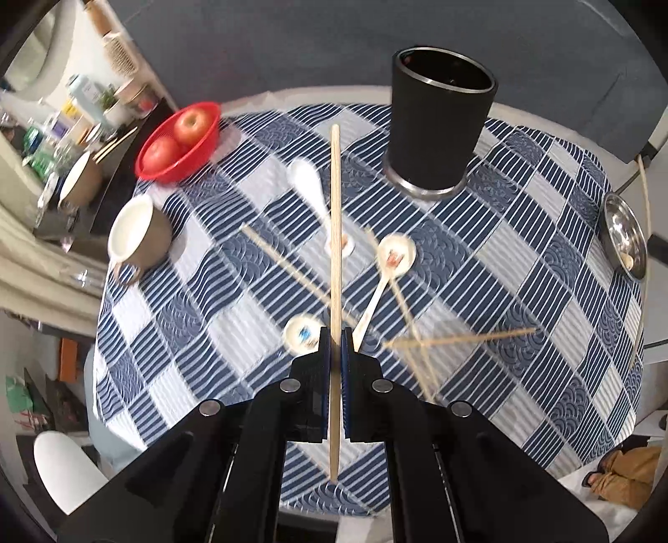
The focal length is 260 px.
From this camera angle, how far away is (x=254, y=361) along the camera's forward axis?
0.248m

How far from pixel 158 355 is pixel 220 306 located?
4.63 inches

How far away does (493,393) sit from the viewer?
0.209 metres

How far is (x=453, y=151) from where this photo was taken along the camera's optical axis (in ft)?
0.763

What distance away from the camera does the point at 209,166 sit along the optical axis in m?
0.349

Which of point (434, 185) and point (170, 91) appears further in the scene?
point (170, 91)

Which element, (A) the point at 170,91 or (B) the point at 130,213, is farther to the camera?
(A) the point at 170,91

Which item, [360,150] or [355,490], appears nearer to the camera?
[355,490]

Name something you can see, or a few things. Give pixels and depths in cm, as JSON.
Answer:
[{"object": "holder", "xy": [438, 125], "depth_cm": 20.4}, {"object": "basket", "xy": [167, 166], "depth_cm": 31.5}, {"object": "tabletop", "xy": [522, 267], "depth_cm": 24.8}, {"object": "chopsticks", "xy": [335, 233], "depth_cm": 12.6}]

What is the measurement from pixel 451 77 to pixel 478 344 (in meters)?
0.297

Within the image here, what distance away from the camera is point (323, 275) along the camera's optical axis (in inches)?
10.66

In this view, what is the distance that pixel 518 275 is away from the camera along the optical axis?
0.245m

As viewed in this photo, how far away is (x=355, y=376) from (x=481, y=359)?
0.677ft

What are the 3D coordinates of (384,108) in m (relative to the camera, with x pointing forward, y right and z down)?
(0.350, 0.083, -0.266)

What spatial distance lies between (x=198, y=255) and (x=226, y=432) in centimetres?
28.2

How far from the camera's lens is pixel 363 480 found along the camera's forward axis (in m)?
0.197

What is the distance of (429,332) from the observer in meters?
0.240

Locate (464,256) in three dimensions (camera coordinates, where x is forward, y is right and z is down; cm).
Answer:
(26.1, 14.7, -1.8)
